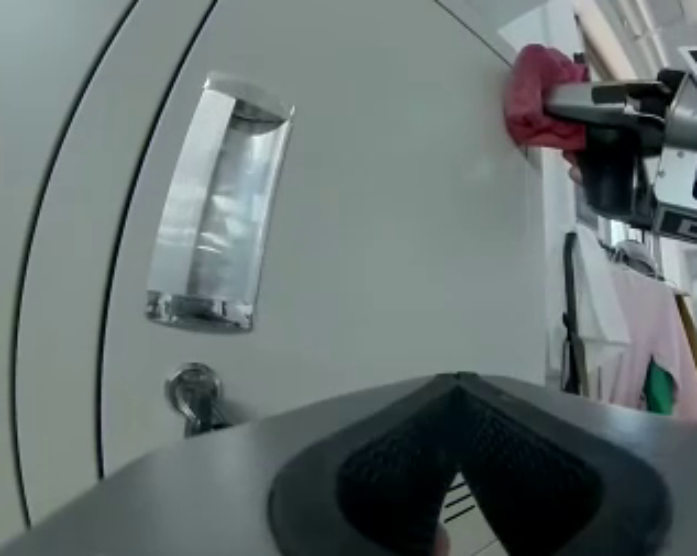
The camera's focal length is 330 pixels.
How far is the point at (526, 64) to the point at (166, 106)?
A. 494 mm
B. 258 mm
B
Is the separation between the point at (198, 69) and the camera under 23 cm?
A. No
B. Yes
B
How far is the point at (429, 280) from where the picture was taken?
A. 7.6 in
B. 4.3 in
A
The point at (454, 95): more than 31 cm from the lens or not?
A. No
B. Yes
A
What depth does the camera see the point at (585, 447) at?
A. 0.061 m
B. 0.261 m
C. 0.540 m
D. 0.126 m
A
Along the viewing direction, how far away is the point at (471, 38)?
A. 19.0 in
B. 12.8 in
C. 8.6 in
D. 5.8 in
C
